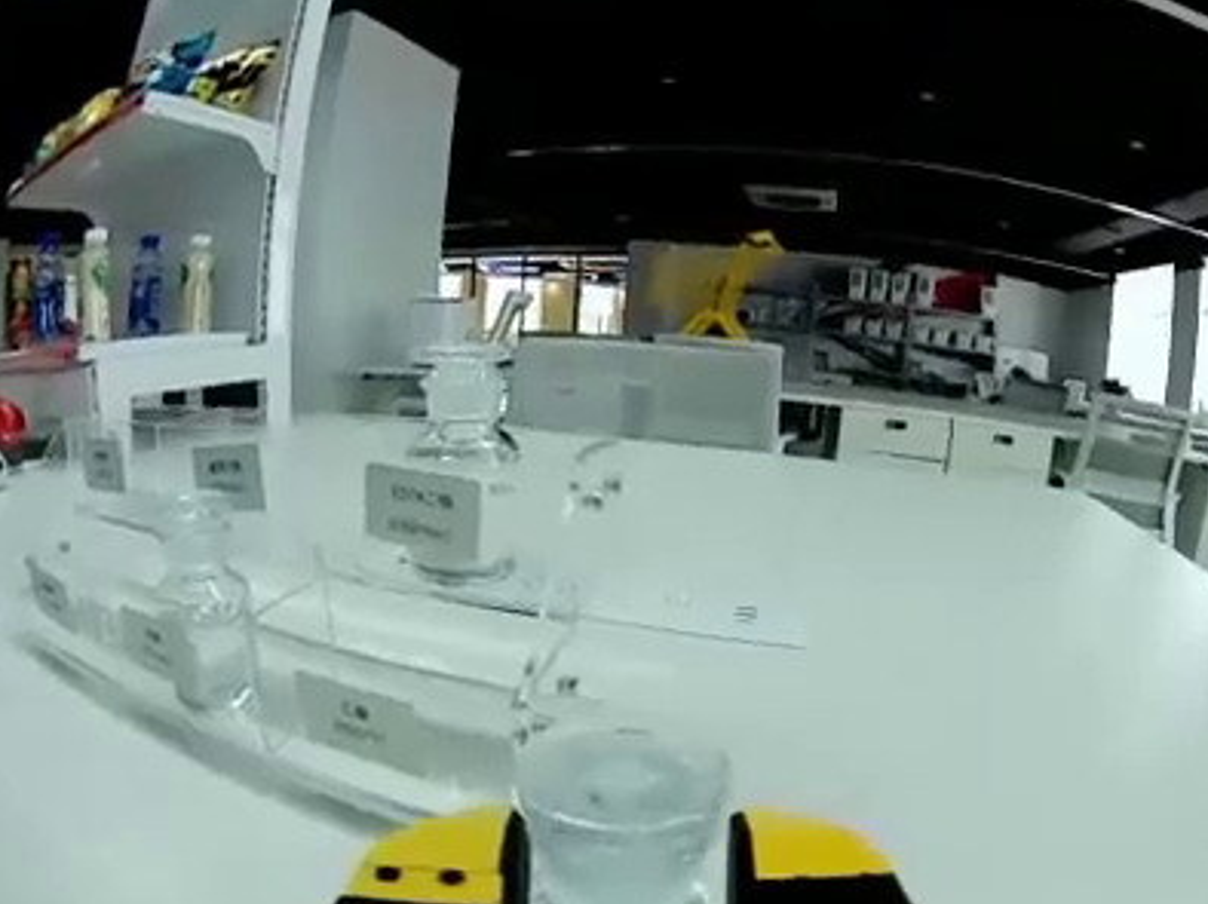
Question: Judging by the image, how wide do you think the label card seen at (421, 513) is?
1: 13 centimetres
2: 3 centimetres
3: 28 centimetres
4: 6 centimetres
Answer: 2

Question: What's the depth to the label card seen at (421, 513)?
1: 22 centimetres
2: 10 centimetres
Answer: 1

